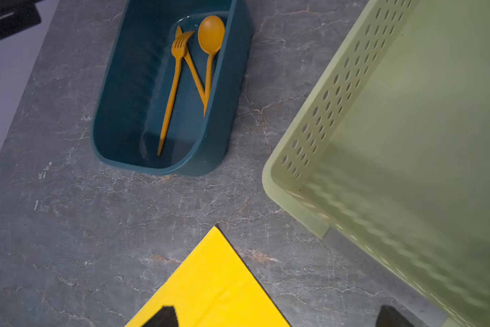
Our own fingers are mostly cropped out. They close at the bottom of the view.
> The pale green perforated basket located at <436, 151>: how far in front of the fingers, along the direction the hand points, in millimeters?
About 143 millimeters
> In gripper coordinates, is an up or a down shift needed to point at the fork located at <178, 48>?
Up
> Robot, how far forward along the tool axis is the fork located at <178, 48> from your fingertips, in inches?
About 12.1 inches
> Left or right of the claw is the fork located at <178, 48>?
Left
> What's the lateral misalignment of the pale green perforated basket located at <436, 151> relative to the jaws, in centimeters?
15.3 centimeters to the right
